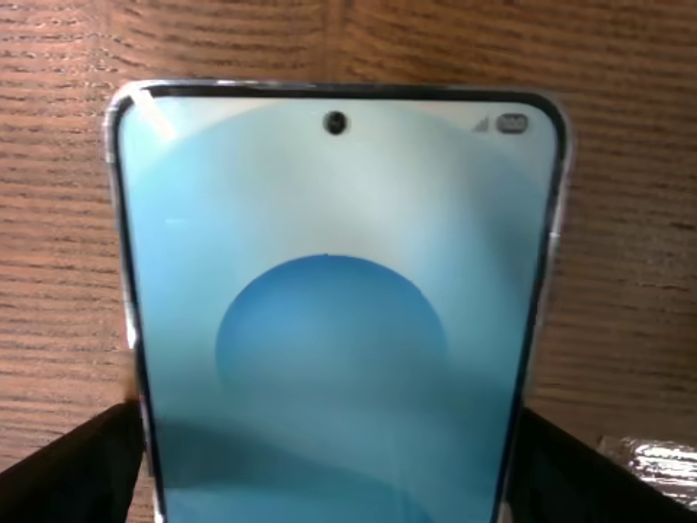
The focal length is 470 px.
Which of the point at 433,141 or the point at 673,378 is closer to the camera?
the point at 433,141

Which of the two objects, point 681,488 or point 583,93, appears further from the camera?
point 681,488

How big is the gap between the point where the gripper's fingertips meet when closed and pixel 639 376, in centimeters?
6.4

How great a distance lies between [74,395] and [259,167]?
0.063 metres

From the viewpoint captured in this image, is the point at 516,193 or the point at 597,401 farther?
the point at 597,401

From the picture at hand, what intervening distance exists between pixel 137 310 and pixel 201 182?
26 millimetres

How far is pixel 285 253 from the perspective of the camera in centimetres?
7.7

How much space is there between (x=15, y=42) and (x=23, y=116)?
0.011 metres

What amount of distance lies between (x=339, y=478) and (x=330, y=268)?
0.139 feet

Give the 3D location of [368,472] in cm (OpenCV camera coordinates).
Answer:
(0.4, 4.0, 9.0)

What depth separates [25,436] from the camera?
3.79 inches

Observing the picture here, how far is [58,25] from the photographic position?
72 mm

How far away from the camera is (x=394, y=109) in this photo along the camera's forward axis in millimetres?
74

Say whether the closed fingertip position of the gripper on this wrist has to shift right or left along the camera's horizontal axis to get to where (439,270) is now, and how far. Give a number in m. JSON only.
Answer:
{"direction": "right", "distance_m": 0.020}

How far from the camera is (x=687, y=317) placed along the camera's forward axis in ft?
0.302

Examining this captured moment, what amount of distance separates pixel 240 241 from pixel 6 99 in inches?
1.80

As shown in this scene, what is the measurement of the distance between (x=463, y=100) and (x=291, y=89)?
0.090 ft

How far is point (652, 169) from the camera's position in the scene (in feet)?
0.273

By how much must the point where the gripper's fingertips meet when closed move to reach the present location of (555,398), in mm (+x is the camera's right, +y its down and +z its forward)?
(47, -6, 2)

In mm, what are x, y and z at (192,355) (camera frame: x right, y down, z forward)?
(-27, 16, 82)

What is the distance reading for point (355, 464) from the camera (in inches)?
3.51

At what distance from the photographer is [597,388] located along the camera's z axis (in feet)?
0.317

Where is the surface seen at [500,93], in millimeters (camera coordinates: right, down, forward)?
(24, -27, 76)

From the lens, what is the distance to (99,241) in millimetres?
83
